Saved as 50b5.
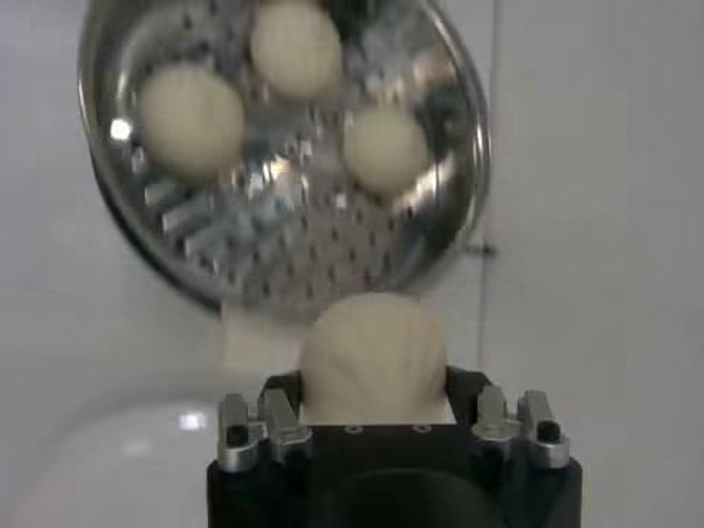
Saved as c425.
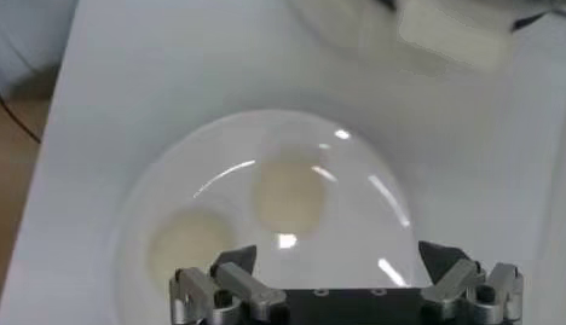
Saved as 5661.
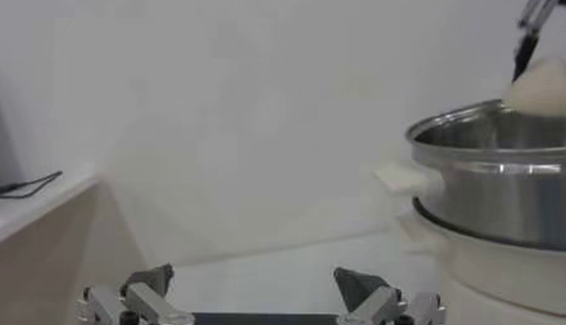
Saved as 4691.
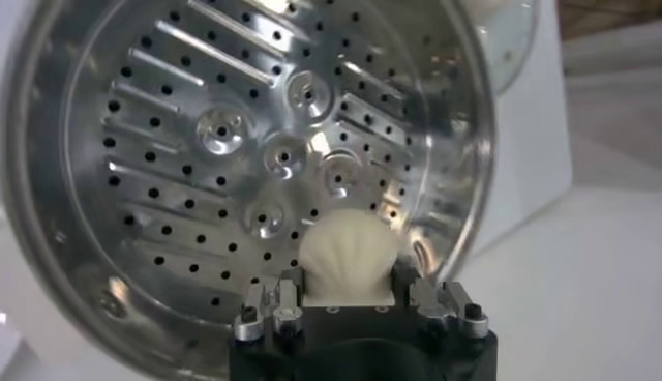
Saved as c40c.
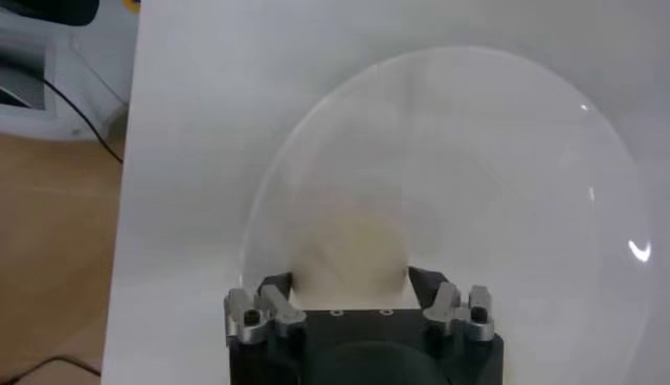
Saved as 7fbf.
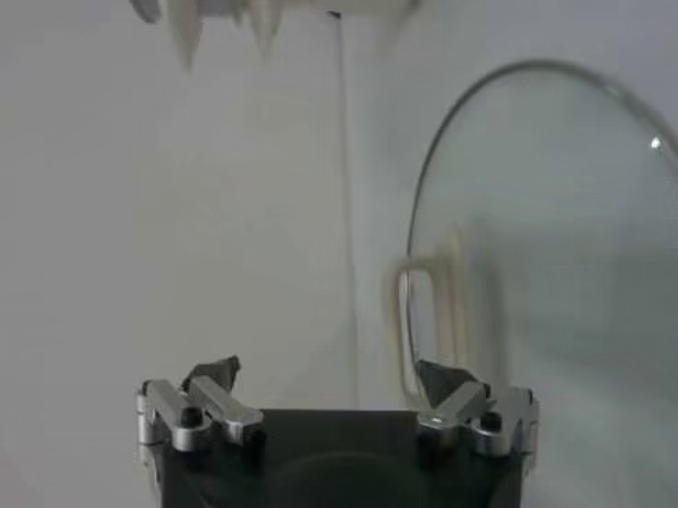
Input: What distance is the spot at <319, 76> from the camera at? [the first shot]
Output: 38.6 centimeters
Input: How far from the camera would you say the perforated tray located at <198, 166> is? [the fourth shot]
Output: 24.3 centimeters
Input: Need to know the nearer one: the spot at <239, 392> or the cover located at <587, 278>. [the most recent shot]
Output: the cover located at <587, 278>
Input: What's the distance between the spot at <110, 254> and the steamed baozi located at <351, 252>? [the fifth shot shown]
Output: 92.2 centimeters
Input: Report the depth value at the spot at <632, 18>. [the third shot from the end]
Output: 126.5 centimeters
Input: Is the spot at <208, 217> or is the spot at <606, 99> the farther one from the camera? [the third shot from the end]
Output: the spot at <606, 99>
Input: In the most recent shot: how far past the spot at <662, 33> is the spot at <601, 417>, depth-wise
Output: 4.0 centimeters
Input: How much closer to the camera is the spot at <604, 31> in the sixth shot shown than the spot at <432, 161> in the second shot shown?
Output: 25.9 centimeters
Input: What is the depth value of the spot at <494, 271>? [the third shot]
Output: 35.4 centimeters
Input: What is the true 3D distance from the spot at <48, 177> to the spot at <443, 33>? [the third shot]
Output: 72.3 centimeters
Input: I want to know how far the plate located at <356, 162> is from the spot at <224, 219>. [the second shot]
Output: 15.0 centimeters
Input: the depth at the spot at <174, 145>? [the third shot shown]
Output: 73.2 centimeters
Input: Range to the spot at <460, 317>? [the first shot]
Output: 60.3 centimeters
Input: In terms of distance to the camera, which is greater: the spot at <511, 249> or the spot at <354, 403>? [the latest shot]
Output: the spot at <354, 403>
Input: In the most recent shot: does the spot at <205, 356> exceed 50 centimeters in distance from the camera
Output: yes
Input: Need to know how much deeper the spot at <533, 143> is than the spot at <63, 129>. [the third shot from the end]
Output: 40.7 centimeters
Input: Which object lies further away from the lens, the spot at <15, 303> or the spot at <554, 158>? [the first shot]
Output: the spot at <554, 158>
